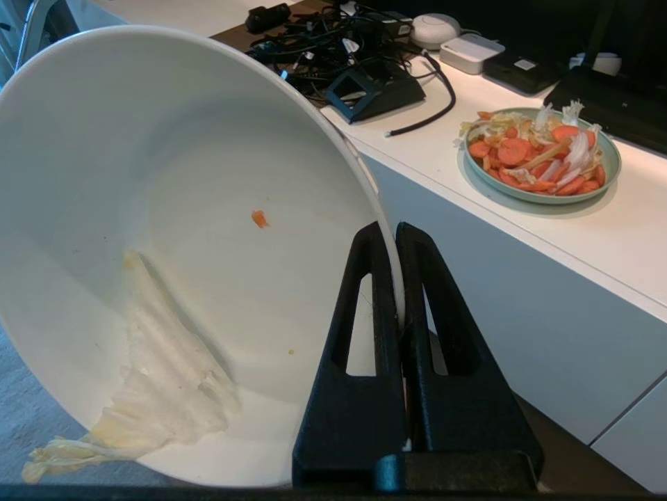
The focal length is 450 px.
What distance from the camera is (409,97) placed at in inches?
27.22

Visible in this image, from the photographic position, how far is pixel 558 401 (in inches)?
24.50

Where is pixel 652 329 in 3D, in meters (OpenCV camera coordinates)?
(0.323, 0.080, 0.436)

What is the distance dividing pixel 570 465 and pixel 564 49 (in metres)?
0.69

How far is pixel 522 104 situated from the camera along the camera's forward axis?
0.69 metres

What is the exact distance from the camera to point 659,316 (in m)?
0.42

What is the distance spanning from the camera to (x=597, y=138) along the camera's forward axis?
1.918 ft

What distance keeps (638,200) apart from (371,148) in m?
0.35

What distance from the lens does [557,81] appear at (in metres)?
0.72

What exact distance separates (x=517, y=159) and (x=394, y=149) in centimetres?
16.8

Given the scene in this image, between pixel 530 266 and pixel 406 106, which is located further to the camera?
pixel 406 106

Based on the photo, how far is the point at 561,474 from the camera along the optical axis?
709mm

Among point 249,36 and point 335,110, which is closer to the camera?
point 335,110

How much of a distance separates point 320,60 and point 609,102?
455 millimetres

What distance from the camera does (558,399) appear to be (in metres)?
0.62

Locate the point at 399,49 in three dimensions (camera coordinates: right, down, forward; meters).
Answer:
(0.117, -0.351, 0.783)

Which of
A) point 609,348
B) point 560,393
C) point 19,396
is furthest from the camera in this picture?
point 19,396

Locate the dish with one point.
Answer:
(153, 173)
